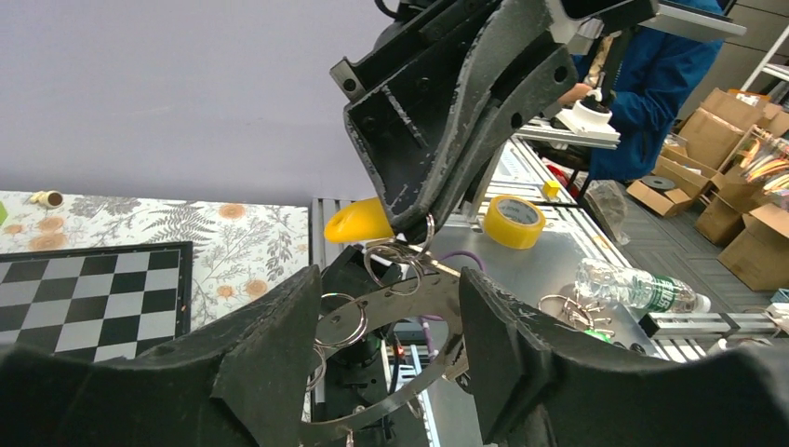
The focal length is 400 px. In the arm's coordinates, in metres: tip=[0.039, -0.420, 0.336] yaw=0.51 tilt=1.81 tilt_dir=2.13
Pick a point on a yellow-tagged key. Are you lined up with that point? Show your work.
Yellow-tagged key: pixel (357, 222)
Where the gripper would land if lowered vertically: (390, 278)
Gap right in the image: about -0.016 m
Gap up in the image: about 0.018 m
Image right, in the arm's axes = (cos(yaw), sin(yaw)) = (cos(0.51), sin(0.51)) = (0.873, 0.488)
Image up, in the arm's axes = (-sin(yaw), cos(yaw)) = (-0.488, 0.873)
Move = gap right * image right + gap up * image up = -0.016 * (0.873, 0.488) + 0.018 * (-0.488, 0.873) = (-0.023, 0.008) m
New position = tip + move = (0.039, -0.420) + (-0.023, 0.008) = (0.016, -0.412) m
Length of the move = sqrt((-0.023)^2 + 0.008^2) = 0.024 m
Lined up (within 0.02 m)? 0.024 >= 0.02, so no
